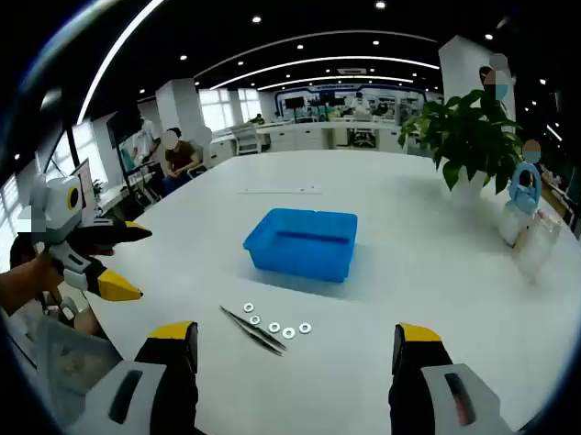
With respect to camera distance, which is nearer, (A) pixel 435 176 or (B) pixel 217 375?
(B) pixel 217 375

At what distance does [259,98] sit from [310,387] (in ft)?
17.095

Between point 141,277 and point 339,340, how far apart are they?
387 millimetres

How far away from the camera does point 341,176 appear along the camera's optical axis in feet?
1.657

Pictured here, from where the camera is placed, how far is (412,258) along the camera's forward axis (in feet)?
0.787

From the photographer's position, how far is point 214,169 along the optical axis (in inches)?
33.57

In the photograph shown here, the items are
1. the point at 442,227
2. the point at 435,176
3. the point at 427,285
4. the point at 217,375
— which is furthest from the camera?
the point at 435,176

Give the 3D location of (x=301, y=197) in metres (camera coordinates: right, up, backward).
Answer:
(0.025, 0.045, -0.442)

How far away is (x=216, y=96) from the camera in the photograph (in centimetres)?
351.6

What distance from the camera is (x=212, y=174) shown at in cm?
77.1

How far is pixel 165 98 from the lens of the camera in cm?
231.2

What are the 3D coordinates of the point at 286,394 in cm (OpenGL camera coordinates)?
(-0.5, -16.9, -12.8)

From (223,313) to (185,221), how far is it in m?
0.325

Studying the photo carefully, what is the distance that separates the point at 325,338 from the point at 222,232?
28.8cm

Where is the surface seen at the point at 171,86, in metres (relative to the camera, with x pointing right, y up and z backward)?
(-1.958, 2.190, -2.185)

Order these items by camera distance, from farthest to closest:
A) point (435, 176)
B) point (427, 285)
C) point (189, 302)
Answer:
point (435, 176) → point (189, 302) → point (427, 285)

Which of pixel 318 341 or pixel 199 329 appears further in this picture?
pixel 199 329

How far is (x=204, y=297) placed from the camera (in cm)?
24.7

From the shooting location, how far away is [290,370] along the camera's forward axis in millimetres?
151

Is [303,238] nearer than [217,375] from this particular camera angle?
No

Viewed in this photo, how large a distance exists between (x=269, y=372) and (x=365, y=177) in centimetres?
47.9

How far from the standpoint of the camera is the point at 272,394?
0.129 meters

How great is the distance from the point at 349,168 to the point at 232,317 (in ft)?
1.640
